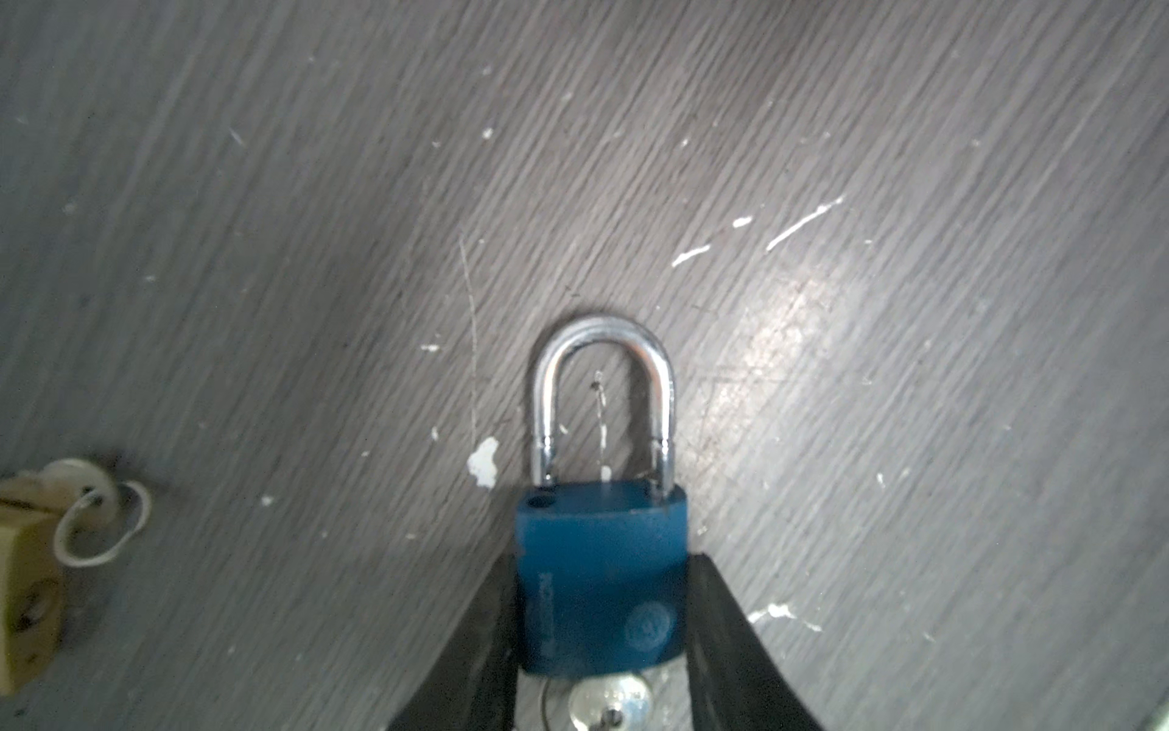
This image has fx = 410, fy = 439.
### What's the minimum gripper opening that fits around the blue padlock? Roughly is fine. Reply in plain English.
0.04 meters or so.

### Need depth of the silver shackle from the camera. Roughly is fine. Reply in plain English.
It's about 0.09 meters away.

